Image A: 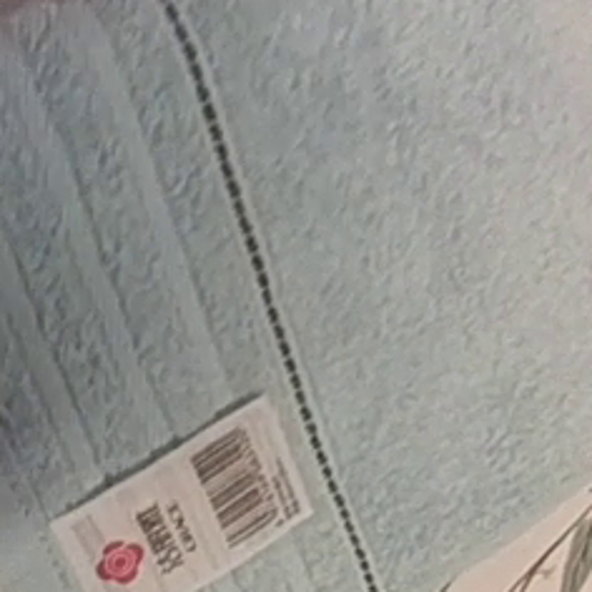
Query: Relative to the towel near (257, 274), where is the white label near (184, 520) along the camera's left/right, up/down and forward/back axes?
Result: Left 1.4 centimetres / down 4.9 centimetres / forward 0.0 centimetres.
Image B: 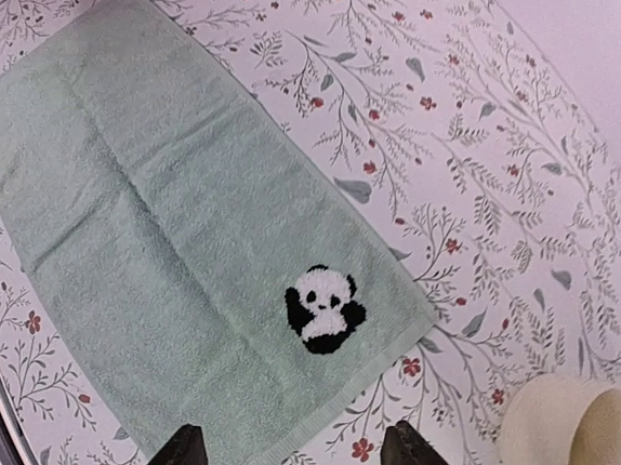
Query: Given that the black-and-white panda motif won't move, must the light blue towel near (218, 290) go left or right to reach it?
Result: Right.
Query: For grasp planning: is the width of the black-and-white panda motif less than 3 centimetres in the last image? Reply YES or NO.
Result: NO.
